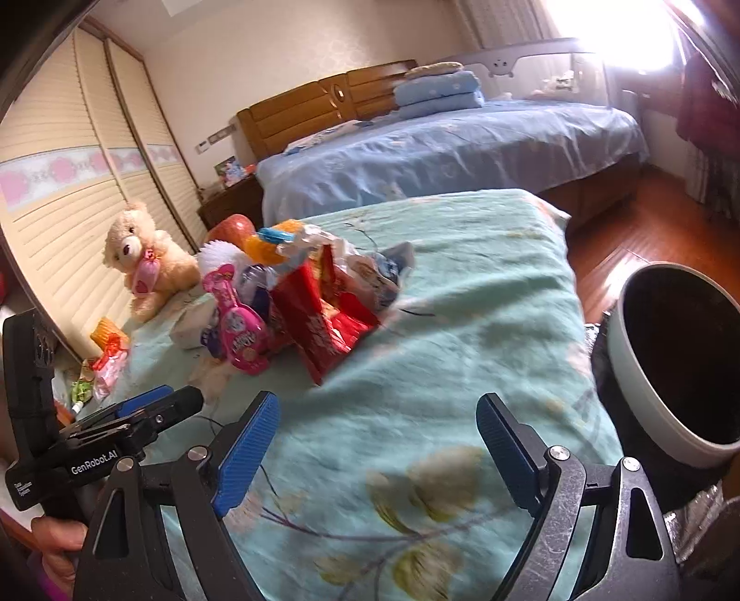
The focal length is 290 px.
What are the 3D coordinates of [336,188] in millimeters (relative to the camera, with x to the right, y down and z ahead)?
(-77, -252, 512)

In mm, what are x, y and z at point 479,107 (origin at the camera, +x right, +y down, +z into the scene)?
(606, -1236, 1254)

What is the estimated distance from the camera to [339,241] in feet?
0.794

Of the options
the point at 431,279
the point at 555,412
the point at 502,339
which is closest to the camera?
the point at 555,412

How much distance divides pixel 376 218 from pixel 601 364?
31.0cm

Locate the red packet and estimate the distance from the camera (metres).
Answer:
[319,328], 0.155 metres

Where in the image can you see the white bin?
(670, 360)

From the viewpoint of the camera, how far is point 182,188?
1619 mm

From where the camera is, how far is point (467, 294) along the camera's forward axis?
19.8 cm

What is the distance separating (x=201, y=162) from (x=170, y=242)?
216.2 cm

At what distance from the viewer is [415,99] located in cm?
132.0

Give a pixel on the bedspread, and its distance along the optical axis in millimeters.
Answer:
[463, 346], 175 millimeters

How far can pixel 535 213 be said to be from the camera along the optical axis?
0.857ft

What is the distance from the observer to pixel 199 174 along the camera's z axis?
74.41 inches

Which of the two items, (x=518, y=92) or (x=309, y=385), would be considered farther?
(x=518, y=92)

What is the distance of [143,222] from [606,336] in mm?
672

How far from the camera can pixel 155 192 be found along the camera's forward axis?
1.196 metres

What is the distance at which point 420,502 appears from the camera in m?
0.112

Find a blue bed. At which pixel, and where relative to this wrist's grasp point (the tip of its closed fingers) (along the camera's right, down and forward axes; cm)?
[439, 152], offset (13.7, -39.5, 40.6)

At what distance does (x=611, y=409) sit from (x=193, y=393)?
0.978 feet
